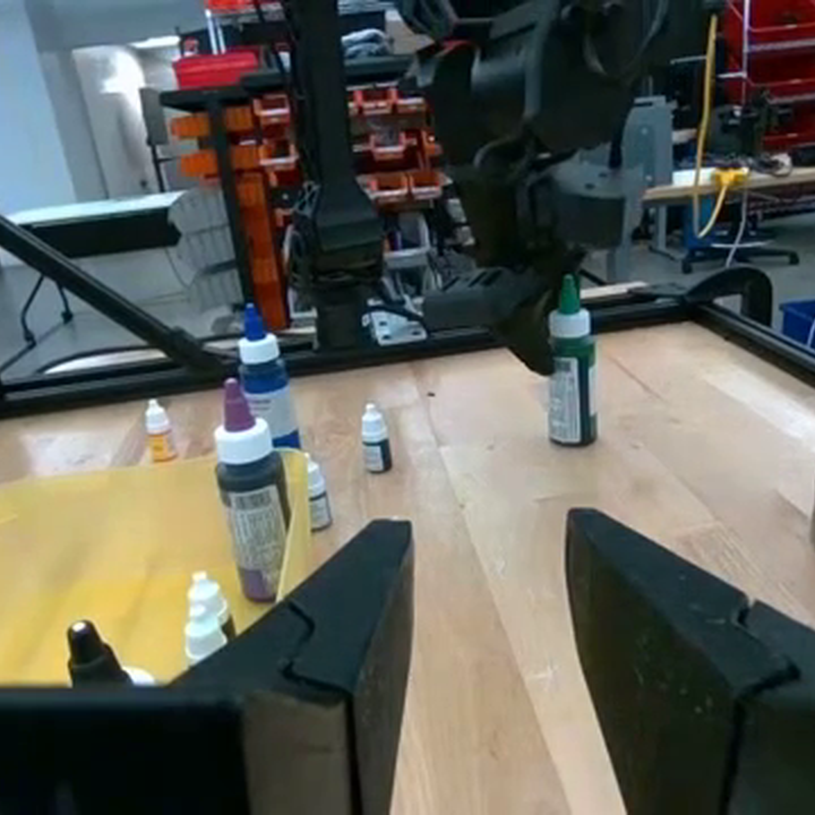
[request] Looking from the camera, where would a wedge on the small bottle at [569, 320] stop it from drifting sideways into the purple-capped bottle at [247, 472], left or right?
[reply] left
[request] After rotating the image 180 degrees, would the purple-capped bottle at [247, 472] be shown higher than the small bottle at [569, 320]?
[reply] yes
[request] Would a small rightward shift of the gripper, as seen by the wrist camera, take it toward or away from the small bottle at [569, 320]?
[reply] toward
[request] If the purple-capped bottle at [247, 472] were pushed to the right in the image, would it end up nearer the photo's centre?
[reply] yes
